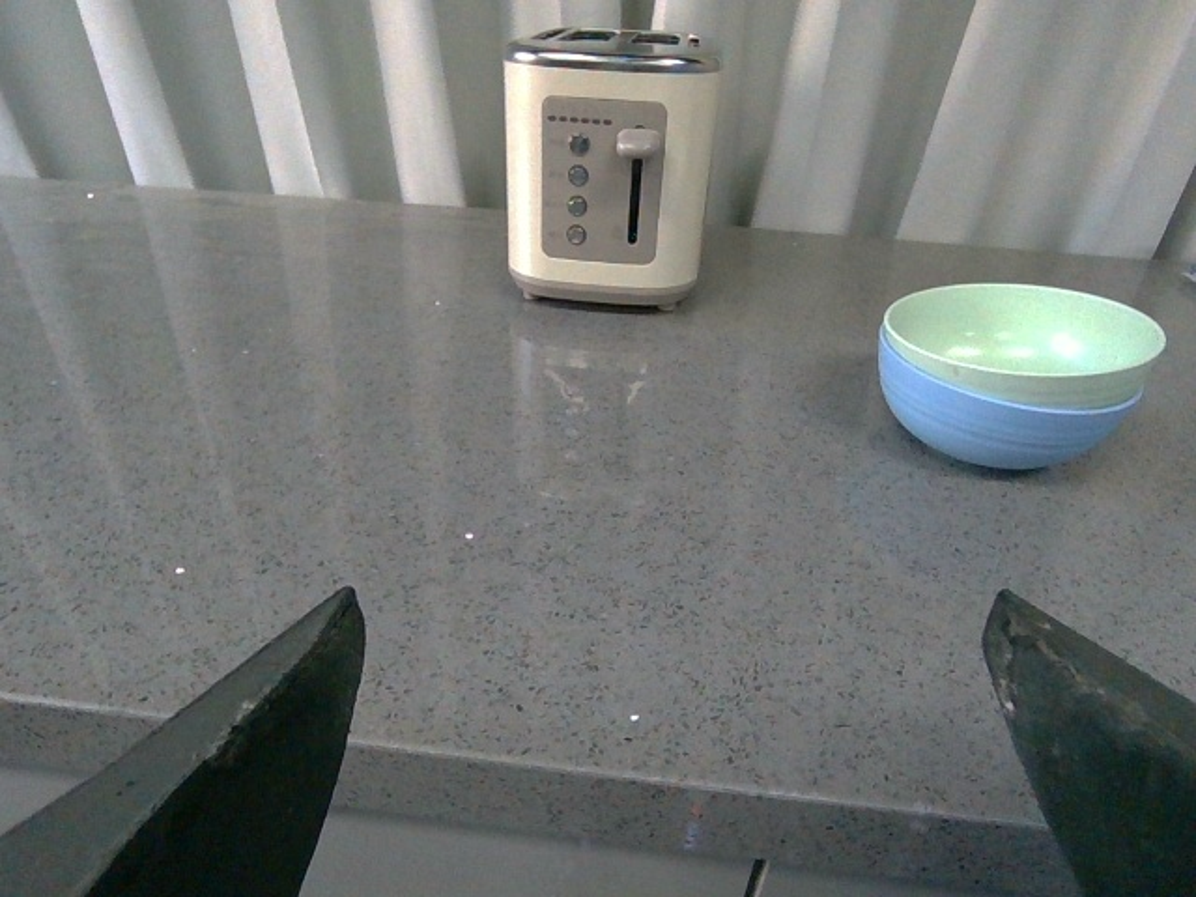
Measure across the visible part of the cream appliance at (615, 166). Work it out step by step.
Real span ≈ 14.2 cm
Opposite edges: (507, 161), (708, 172)
Span in pixels = √((708 - 507)² + (172 - 161)²) = 201 px
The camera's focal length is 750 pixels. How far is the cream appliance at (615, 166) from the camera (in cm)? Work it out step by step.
Distance from the camera = focal length · real span / span in pixels = 750 · 14.2 / 201 = 53.0 cm
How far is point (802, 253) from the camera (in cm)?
74.1
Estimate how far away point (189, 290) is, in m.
0.601
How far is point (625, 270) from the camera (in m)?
0.547
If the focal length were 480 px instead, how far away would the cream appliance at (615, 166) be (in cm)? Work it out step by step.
Distance from the camera = focal length · real span / span in pixels = 480 · 14.2 / 201 = 33.9 cm
